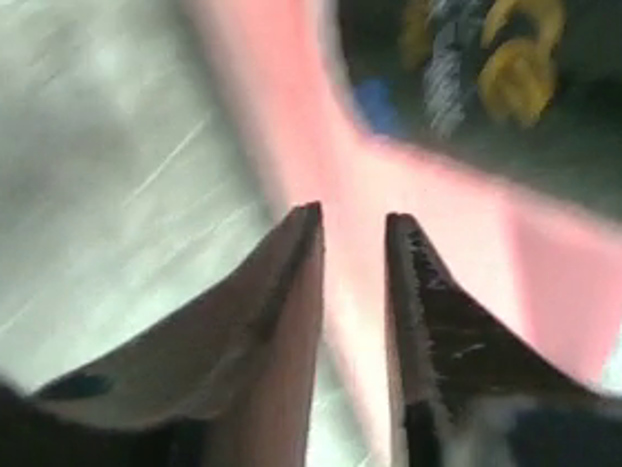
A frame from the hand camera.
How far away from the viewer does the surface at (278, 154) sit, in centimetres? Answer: 22.3 centimetres
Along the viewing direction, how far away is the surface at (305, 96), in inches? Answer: 8.5 inches
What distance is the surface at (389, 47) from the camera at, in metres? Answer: 0.187 metres
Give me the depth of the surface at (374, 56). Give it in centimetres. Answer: 19.3 centimetres
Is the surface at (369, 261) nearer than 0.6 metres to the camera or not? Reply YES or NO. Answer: YES
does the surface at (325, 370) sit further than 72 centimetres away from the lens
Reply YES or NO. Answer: NO
